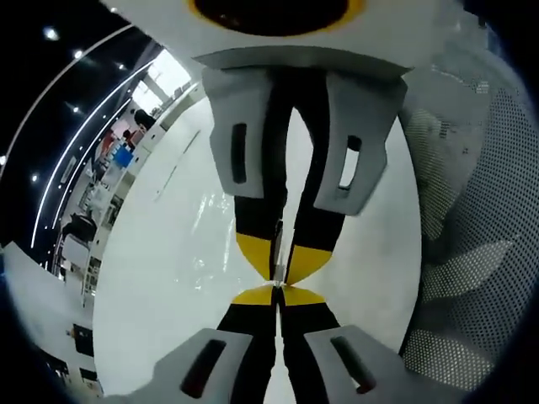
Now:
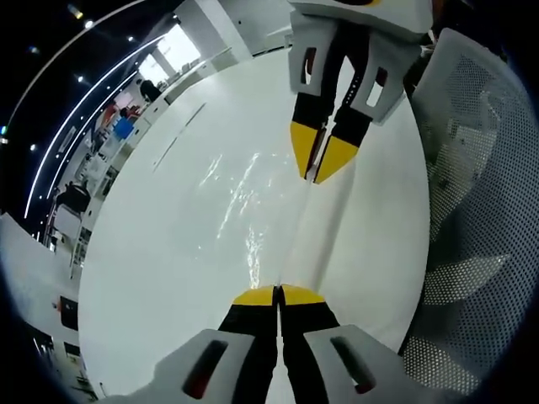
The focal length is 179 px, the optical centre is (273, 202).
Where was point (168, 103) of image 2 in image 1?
[165, 129]
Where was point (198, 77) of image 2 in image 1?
[191, 102]
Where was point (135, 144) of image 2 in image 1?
[136, 172]
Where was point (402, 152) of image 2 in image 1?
[387, 156]
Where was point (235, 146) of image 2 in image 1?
hidden
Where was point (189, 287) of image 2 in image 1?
[199, 305]
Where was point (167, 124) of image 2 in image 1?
[165, 151]
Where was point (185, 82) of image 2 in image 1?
[179, 106]
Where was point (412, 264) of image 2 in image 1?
[405, 263]
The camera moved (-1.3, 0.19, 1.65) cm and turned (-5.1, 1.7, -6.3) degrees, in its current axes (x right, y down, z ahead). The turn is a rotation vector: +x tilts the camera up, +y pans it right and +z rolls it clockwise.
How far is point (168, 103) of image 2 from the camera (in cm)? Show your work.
Same point in image 1: (165, 129)
Lens distortion: too large to triangulate
Estimated depth ≈ 201.4 cm
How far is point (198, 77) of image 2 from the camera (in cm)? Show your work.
Same point in image 1: (191, 102)
Lens distortion: too large to triangulate
Estimated depth ≈ 225.5 cm
